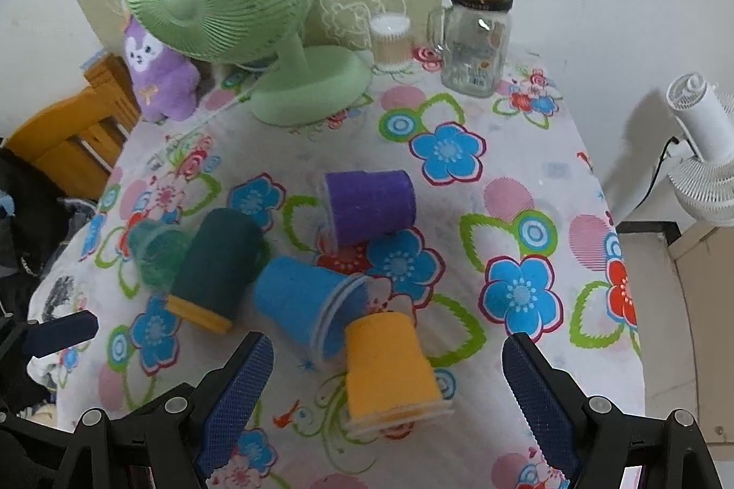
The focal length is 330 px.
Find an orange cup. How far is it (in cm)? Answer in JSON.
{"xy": [390, 363], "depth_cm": 20.6}
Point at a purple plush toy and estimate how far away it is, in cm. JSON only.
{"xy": [160, 70], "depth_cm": 34.7}
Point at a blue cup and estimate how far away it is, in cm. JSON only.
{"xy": [304, 299], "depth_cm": 22.1}
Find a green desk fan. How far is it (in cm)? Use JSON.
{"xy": [262, 27], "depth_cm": 22.9}
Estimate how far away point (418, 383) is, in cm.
19.6
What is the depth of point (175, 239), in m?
0.270
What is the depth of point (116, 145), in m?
0.536
